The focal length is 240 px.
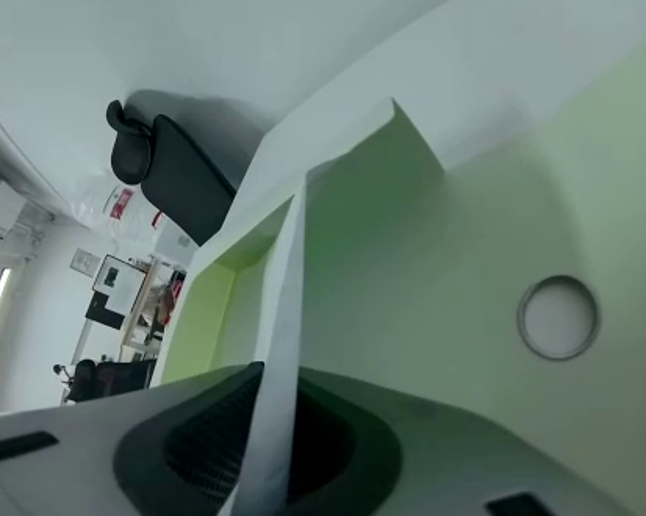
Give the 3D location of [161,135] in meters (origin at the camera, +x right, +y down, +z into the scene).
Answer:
(-0.381, -0.310, 0.453)

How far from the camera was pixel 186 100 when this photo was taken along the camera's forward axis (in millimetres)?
456

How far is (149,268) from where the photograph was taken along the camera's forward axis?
2137mm

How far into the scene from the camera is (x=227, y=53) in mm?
338

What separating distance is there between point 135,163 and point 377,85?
0.79 metres

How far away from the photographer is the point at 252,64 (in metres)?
0.36

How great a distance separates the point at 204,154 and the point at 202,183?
0.11 meters

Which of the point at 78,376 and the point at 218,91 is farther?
the point at 78,376

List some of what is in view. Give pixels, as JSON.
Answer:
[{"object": "sheet", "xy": [266, 440]}, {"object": "round fastener", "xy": [559, 318]}, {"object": "green folder", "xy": [466, 205]}]

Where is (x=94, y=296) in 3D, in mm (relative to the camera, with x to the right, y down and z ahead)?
(-2730, 492, 2020)

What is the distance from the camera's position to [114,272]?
6.576ft

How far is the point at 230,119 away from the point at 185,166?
0.563ft

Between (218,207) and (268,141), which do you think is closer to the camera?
(268,141)

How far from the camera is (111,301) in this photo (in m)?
1.80

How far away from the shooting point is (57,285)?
320.6 centimetres

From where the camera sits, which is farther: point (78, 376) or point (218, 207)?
point (78, 376)

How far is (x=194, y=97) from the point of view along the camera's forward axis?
44.5 cm

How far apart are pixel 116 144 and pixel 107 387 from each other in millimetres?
1580
